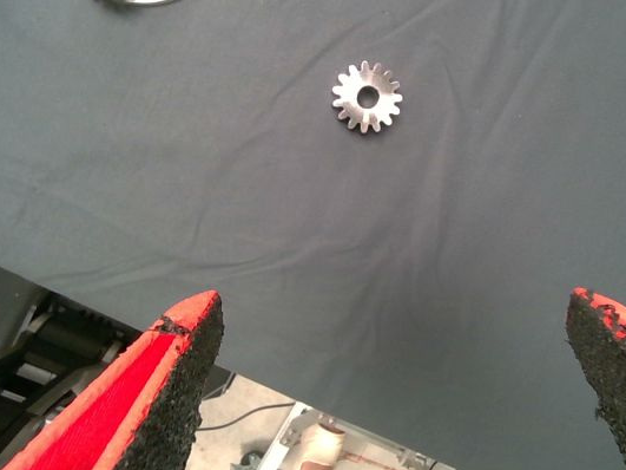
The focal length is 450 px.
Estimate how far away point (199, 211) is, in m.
0.348
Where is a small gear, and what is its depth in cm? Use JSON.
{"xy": [371, 83], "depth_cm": 32.2}
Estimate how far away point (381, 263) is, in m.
0.370
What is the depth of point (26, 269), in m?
0.336
